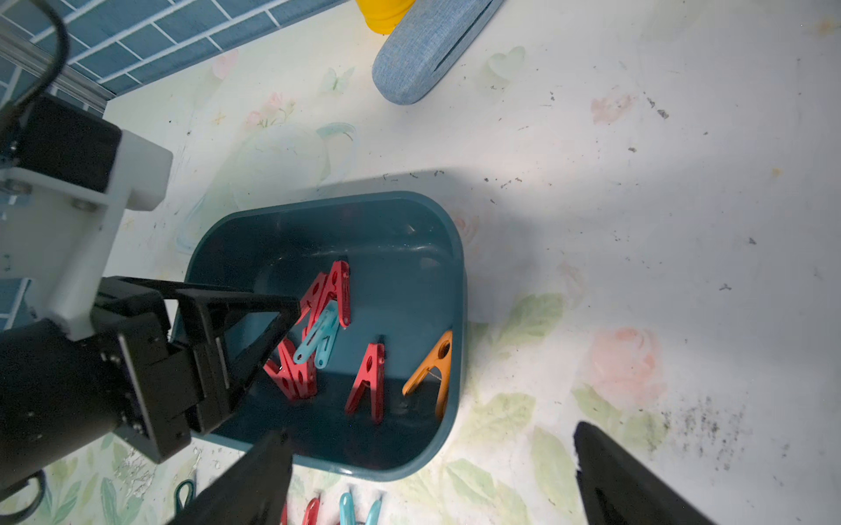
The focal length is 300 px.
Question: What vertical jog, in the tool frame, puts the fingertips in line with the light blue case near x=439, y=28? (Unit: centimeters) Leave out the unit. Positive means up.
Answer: 15.3

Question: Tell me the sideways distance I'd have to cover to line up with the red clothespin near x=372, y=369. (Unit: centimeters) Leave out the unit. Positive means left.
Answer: 4.3

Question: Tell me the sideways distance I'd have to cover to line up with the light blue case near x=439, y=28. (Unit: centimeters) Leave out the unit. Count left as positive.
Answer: -1.1

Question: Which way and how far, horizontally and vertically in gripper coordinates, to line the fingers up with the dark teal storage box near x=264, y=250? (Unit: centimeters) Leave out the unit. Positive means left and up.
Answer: (16.3, -2.6)

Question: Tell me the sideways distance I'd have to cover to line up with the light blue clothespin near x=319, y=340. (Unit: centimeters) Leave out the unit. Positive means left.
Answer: 9.5

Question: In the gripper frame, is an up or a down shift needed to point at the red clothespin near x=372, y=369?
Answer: down

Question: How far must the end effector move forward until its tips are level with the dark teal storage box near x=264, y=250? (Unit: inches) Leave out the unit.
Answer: 8.3

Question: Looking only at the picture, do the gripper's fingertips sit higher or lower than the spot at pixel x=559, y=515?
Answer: higher

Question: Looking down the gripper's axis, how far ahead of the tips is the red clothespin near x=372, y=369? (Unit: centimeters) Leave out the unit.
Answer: 11.6

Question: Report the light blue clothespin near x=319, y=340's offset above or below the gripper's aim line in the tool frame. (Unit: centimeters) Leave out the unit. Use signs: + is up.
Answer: -8.1

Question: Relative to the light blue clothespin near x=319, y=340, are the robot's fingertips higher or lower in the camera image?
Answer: lower

